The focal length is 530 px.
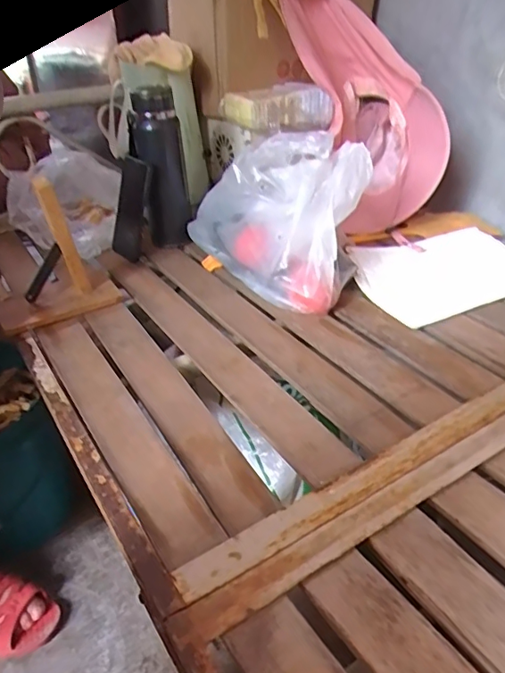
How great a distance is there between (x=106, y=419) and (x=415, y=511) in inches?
13.52

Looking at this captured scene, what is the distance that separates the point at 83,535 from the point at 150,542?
1.582ft

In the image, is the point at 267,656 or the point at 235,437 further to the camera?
the point at 235,437

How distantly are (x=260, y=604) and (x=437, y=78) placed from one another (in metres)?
1.048

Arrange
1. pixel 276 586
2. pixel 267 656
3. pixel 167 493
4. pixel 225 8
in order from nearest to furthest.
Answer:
pixel 267 656
pixel 276 586
pixel 167 493
pixel 225 8

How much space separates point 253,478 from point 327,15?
3.072 feet

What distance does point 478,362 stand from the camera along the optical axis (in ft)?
2.202

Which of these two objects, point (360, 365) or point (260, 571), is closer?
point (260, 571)

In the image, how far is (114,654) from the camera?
0.742 m

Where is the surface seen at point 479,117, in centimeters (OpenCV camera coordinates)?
(44.2, -42.7, 104.0)

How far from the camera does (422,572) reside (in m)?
0.431

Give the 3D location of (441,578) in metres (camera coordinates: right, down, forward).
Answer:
(0.150, 0.193, 0.425)

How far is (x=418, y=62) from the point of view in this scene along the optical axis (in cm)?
110.1

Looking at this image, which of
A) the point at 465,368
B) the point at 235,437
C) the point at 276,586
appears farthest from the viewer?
the point at 235,437

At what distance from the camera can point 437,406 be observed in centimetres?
61.5

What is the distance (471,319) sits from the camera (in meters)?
0.736

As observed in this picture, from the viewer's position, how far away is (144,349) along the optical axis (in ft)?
2.286

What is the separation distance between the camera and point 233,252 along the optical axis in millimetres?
843

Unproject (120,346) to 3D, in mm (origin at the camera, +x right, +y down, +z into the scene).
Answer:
(-174, 14, 704)

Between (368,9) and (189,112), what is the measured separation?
0.494 m

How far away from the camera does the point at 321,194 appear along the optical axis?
0.766 metres

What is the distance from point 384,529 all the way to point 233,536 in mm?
134

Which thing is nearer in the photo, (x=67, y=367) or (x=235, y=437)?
(x=67, y=367)
